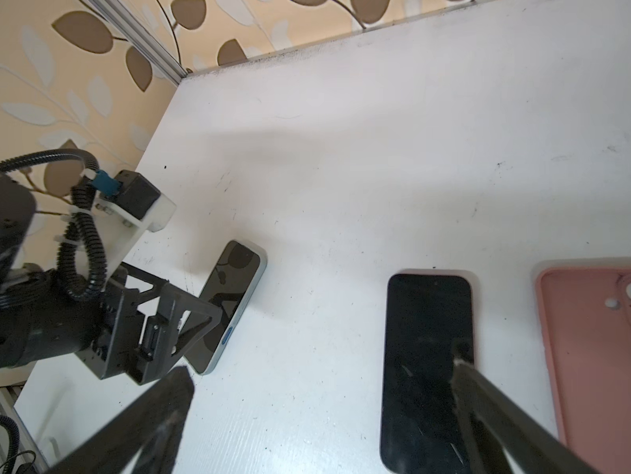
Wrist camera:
Scanning sideways across the image, starting from which edge, right or left, would the empty pink phone case near (610, 370) turn up later? Left
If the gripper pushed the bare black phone near (426, 349) sideways away from itself, which way would the bare black phone near (426, 349) slide, left or right, from the camera's view? Right
Is the claim 'the empty pink phone case near (610, 370) is not on the right side of the photo' correct? No
